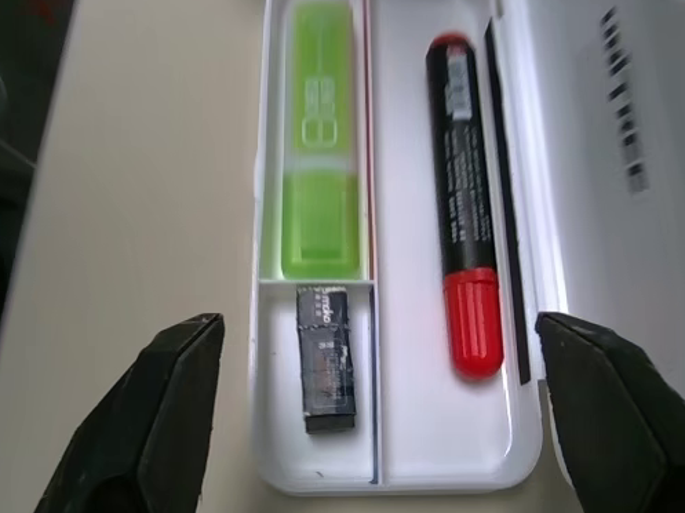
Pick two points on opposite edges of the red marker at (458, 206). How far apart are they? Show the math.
Real size: about 1.7 cm
Endpoints: (439, 208), (489, 204)
Size in pixels = sqrt((489 - 439)^2 + (208 - 204)^2) = 50 px
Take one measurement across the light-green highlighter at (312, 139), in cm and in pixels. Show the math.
Real size: about 2.3 cm
Endpoints: (287, 139), (354, 139)
Size in pixels = 354 - 287 = 67 px
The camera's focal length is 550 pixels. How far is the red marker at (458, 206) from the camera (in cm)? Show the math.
Depth = focal length * real size / size in pixels = 550 * 1.7 / 50 = 18.7 cm
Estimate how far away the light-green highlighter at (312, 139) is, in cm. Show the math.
Depth = focal length * real size / size in pixels = 550 * 2.3 / 67 = 18.9 cm
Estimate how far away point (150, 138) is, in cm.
19.7
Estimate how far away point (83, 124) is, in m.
0.198
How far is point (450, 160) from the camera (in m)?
0.184
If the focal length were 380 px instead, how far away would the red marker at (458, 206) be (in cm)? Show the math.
Depth = focal length * real size / size in pixels = 380 * 1.7 / 50 = 12.9 cm
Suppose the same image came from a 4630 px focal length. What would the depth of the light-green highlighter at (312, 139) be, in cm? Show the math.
Depth = focal length * real size / size in pixels = 4630 * 2.3 / 67 = 158.9 cm
